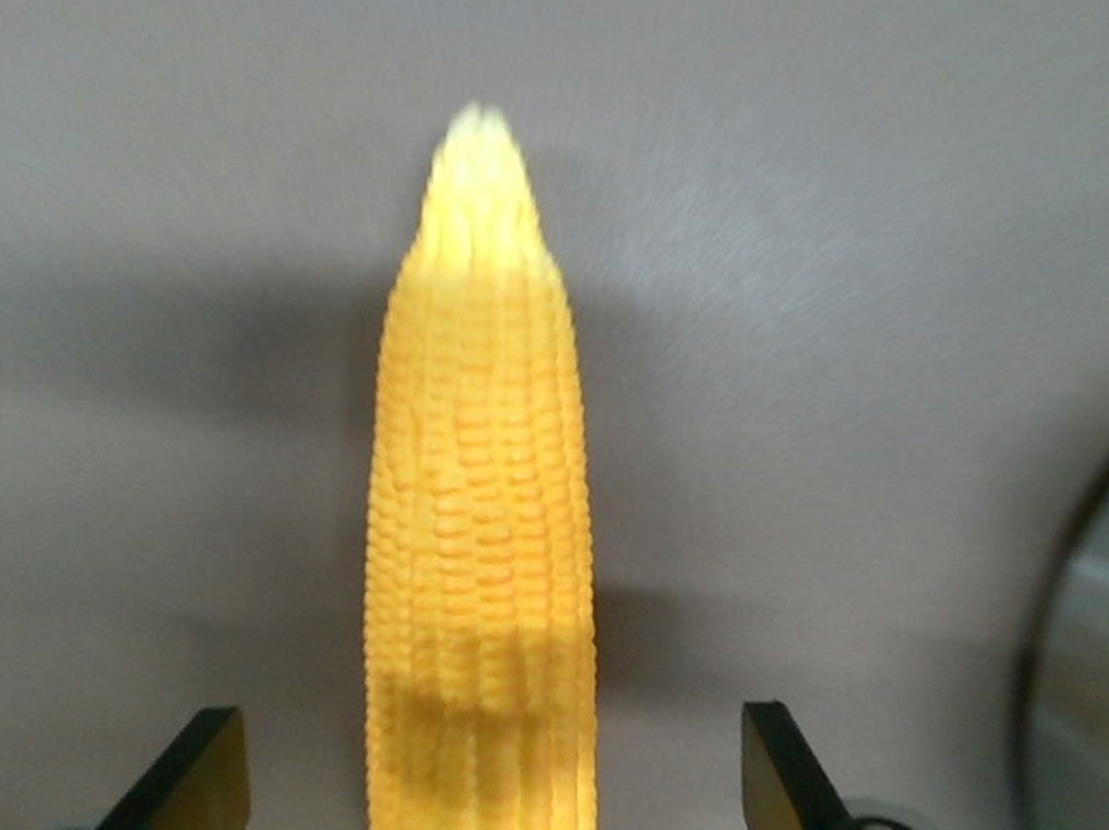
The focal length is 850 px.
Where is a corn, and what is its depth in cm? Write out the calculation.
Position in the image: (476, 615)
Opposite edges: (369, 521), (586, 517)
Apparent span = √((586 − 369)² + (521 − 517)²) = 217 px
Real span ≈ 4.2 cm
Distance = focal length × real span / apparent span = 850 × 4.2 / 217 = 16.5 cm
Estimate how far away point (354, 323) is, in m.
0.179
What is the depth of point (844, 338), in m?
0.182
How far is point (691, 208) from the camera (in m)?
0.177
